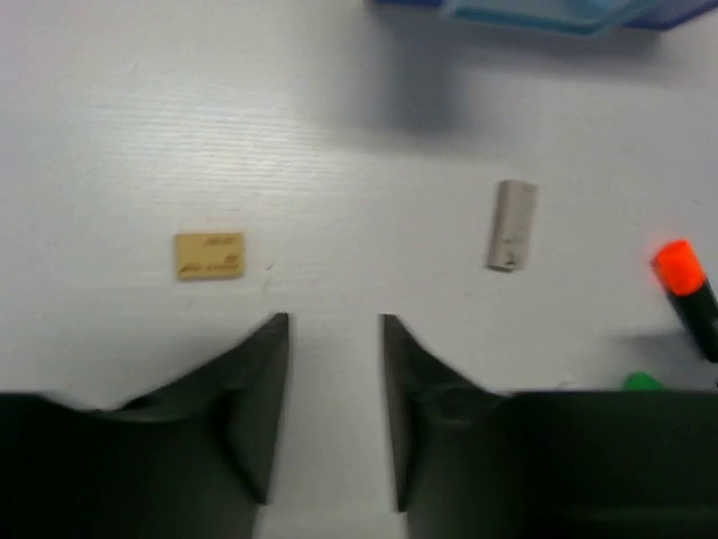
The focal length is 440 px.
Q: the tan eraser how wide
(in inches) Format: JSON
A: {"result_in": 1}
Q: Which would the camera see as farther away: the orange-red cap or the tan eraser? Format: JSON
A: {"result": "orange-red cap"}
